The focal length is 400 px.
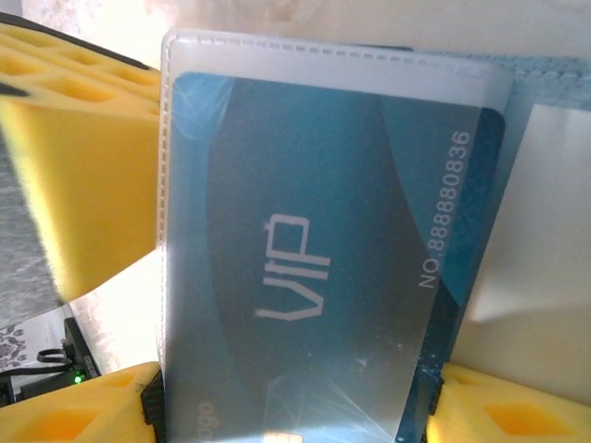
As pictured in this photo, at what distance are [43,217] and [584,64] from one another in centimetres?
9.5

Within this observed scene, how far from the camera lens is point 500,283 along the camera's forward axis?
3.41 inches

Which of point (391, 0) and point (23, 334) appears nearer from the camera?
point (391, 0)

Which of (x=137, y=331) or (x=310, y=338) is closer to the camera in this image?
(x=310, y=338)

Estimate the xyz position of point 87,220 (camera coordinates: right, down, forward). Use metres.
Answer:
(-0.034, 0.000, 0.065)

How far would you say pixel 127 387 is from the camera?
0.244 ft

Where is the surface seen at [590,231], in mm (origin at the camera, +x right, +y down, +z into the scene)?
(54, 2, 73)

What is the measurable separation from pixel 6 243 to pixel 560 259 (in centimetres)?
9.9

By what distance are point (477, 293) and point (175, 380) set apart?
6.9cm

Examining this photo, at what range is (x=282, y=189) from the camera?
68 millimetres

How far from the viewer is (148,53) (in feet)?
0.684

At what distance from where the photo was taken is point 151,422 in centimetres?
7.9

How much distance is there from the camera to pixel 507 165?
8.2 cm

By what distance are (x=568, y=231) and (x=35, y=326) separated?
821 millimetres

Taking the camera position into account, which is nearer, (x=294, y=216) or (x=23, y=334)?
(x=294, y=216)

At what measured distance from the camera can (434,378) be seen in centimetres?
7.7

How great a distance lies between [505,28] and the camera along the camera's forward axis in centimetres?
8.0

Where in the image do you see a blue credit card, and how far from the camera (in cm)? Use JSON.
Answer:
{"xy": [309, 237], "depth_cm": 6.9}
